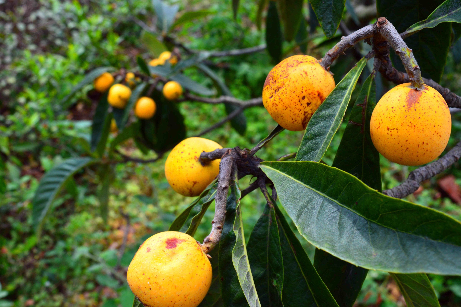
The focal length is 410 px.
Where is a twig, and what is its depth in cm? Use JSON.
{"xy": [220, 201], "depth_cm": 21.2}
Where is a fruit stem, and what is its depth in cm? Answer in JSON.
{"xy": [401, 51], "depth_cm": 19.2}
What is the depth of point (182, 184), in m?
0.263
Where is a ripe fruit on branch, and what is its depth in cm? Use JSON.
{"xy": [410, 124], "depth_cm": 19.1}
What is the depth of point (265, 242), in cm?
23.2
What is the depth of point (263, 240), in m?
0.234
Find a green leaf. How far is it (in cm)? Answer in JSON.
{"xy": [328, 117], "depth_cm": 20.3}
